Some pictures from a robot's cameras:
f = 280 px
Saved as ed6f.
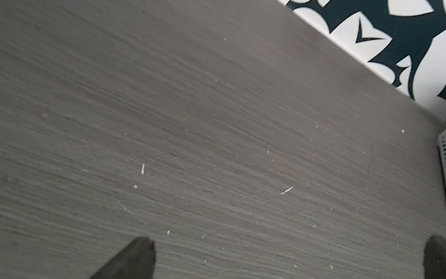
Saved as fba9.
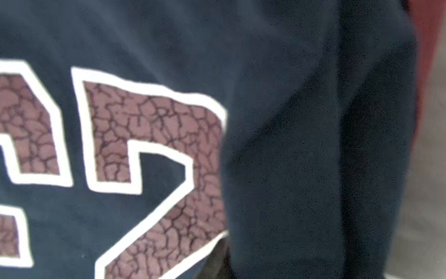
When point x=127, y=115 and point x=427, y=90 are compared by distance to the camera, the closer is point x=427, y=90.
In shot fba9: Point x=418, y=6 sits 2.2 inches from the camera.
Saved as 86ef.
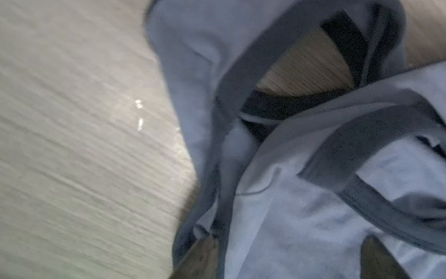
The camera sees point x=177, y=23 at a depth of 5.5 inches.
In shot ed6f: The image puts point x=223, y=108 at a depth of 15.6 inches.
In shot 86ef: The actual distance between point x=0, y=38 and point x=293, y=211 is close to 6.8 inches.
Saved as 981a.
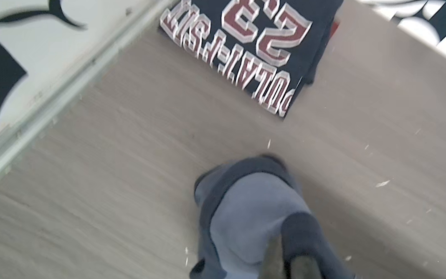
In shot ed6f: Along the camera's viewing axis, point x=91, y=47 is 13.9 inches out.
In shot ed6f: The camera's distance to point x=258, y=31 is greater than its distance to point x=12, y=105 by 6.6 inches.
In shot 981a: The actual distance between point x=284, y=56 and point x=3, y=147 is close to 15.0 inches.
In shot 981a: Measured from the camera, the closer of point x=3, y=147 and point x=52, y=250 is point x=52, y=250.
